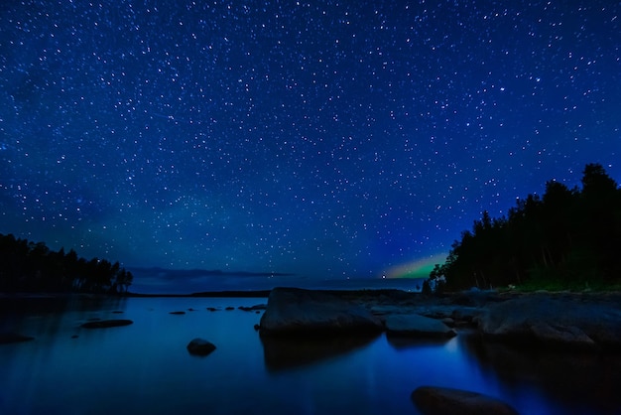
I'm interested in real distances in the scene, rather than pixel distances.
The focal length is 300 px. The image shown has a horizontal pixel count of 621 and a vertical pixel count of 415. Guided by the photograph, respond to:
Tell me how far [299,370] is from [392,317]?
25.6 ft

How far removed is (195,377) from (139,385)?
121 centimetres

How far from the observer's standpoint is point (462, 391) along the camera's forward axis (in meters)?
4.99

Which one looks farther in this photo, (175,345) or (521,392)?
(175,345)

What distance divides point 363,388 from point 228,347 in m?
6.88

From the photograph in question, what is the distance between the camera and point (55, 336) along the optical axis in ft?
44.5

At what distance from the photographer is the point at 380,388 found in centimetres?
627

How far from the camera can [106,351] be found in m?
10.4

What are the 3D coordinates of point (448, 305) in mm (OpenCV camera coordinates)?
(11789, 8324, 25156)

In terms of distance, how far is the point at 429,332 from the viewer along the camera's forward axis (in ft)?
40.8

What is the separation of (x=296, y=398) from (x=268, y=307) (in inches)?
344

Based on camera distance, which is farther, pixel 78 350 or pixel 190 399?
pixel 78 350

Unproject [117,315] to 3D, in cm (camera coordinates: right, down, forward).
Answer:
(-1852, 1033, 2834)

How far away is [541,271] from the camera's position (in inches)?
1743

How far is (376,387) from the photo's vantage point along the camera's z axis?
633 centimetres

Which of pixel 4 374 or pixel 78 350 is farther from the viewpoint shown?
pixel 78 350

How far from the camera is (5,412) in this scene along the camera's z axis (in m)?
4.97

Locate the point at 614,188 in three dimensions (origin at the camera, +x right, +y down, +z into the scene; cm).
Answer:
(4260, -271, 4138)

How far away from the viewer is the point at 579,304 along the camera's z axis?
33.3 feet

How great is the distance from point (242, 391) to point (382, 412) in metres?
2.93

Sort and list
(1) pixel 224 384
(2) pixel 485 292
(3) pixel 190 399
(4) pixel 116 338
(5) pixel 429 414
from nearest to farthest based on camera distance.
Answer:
(5) pixel 429 414
(3) pixel 190 399
(1) pixel 224 384
(4) pixel 116 338
(2) pixel 485 292

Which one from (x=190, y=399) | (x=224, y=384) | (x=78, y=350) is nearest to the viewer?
(x=190, y=399)

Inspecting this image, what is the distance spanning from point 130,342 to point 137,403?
891cm
